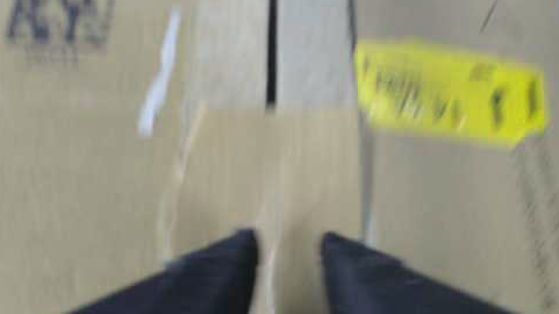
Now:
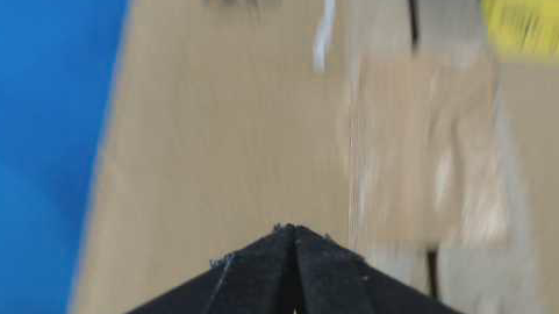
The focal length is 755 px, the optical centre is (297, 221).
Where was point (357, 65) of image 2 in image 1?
[194, 138]
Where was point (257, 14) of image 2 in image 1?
[75, 68]
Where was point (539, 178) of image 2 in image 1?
hidden
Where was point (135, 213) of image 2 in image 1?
out of view
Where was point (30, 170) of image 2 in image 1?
out of view
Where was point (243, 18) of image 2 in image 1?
[56, 71]
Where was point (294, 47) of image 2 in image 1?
[117, 111]
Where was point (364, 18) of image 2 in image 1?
[209, 78]
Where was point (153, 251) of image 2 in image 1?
out of view
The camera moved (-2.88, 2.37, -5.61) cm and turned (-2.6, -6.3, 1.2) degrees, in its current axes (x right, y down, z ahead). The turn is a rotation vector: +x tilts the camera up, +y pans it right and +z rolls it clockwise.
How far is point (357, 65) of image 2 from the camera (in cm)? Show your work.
In image 1: (194, 138)
Lens distortion: small
Without the rotation = (194, 138) rotated by (2.6, 6.3, -1.2) degrees = (275, 105)
Parallax in x = 275 - 357 = -82 px
Pixels from centre = 275 - 297 = -22 px
Depth = (focal length × move right - pixels from centre × move ahead) / parallax = (755 × (-2.88) - (-22) × (-5.61)) / (-82) = (-2174.4 - 123.42) / (-82) = -2297.82 / (-82) = 28.0 cm
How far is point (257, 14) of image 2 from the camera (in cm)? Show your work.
In image 1: (75, 68)
Lens distortion: small
Without the rotation = (75, 68) rotated by (2.6, 6.3, -1.2) degrees = (158, 40)
Parallax in x = 158 - 257 = -99 px
Pixels from centre = 158 - 297 = -139 px
Depth = (focal length × move right - pixels from centre × move ahead) / parallax = (755 × (-2.88) - (-139) × (-5.61)) / (-99) = (-2174.4 - 779.79) / (-99) = -2954.19 / (-99) = 29.8 cm
